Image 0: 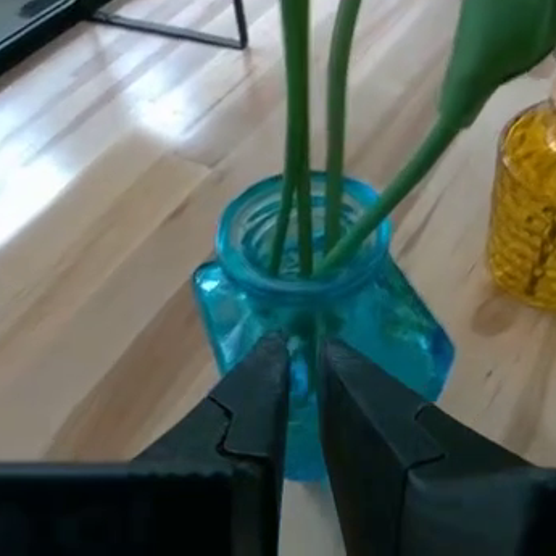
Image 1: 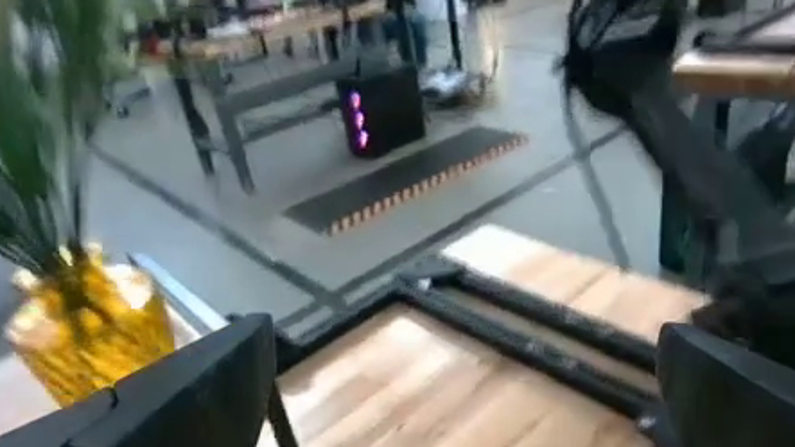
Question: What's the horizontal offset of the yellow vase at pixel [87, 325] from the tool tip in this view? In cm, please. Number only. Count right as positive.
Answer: -17.3

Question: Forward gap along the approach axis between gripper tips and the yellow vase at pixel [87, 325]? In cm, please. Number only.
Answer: 15.2

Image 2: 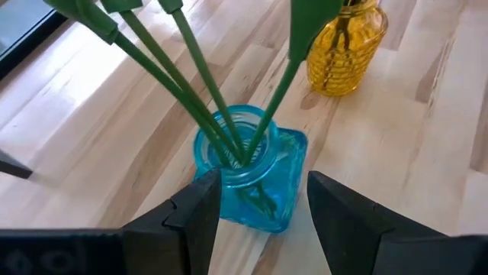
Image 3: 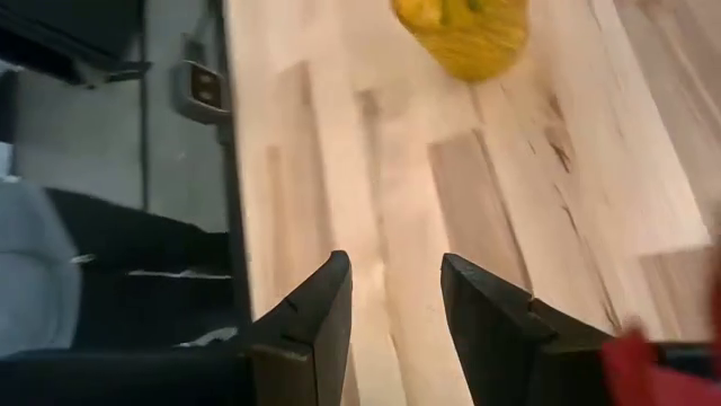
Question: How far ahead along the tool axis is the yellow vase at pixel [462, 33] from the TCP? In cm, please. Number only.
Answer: 12.9

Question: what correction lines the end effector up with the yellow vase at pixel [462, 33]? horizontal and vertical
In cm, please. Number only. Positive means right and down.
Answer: [+4.4, -7.4]

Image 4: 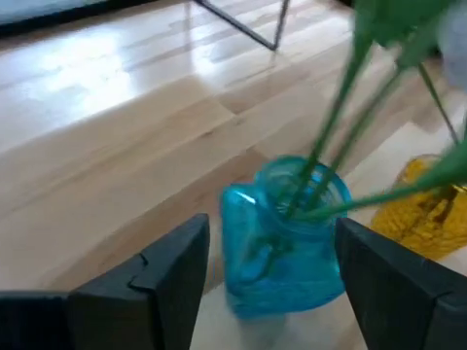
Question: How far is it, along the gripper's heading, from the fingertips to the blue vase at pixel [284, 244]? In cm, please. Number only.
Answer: 3.6

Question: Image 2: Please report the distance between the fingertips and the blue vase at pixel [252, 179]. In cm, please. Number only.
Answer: 1.3

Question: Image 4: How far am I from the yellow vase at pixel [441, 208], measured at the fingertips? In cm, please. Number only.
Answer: 17.7

